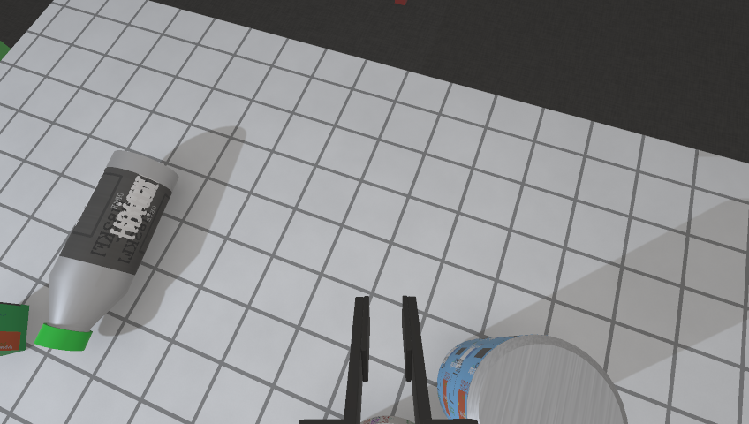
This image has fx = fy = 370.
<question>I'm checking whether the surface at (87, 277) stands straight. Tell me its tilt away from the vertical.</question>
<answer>approx. 56°</answer>
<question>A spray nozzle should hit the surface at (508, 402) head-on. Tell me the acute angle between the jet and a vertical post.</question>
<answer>approx. 0°</answer>
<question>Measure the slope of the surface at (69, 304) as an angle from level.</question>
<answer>approx. 31°</answer>
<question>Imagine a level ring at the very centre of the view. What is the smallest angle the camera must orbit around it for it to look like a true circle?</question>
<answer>approx. 20°</answer>
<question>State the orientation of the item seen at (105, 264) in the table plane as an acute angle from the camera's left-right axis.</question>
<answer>approx. 77°</answer>
